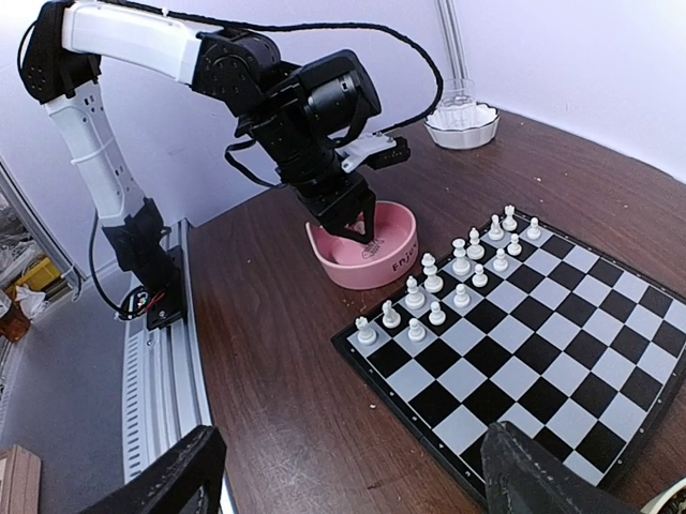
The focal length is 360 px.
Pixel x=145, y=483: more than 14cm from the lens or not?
no
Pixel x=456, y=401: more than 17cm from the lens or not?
yes
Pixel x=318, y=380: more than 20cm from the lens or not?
yes
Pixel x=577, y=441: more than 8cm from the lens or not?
yes
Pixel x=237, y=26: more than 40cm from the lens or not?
no
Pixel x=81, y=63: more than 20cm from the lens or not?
yes
